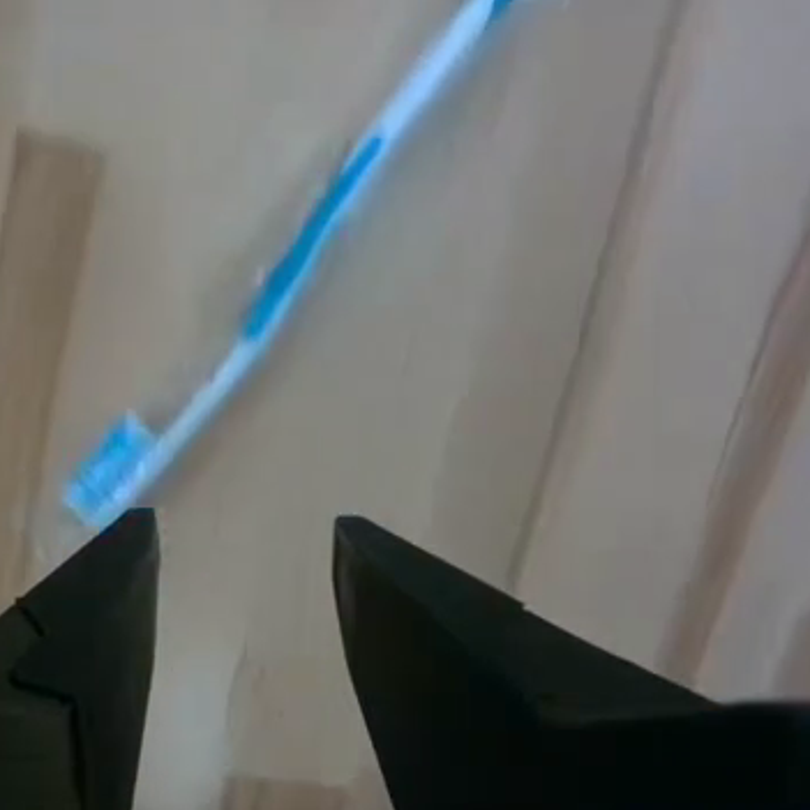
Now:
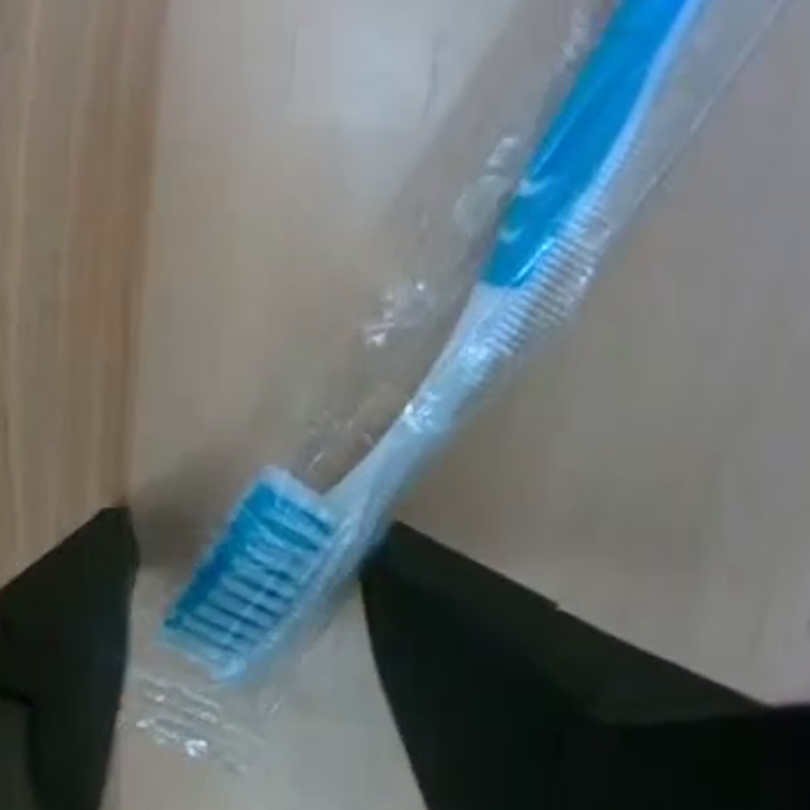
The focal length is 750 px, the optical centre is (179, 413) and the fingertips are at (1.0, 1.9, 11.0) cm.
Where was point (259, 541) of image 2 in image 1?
[118, 456]
